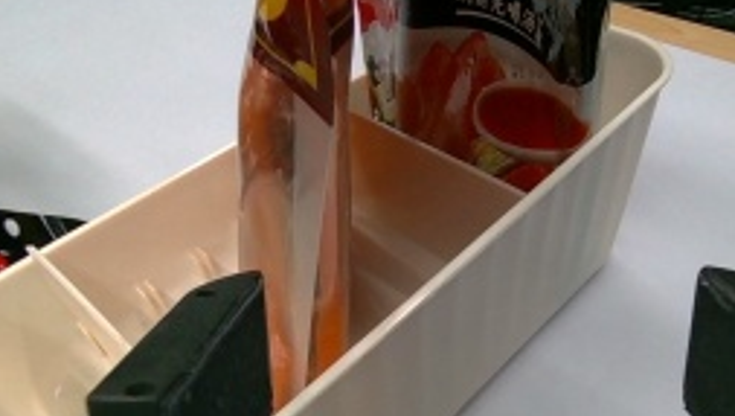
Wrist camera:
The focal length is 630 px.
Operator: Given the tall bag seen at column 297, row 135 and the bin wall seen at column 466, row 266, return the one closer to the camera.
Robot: The tall bag.
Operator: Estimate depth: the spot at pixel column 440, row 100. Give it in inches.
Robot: Approximately 9.5 inches.
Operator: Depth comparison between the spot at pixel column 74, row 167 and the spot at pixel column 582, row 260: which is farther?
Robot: The spot at pixel column 74, row 167.
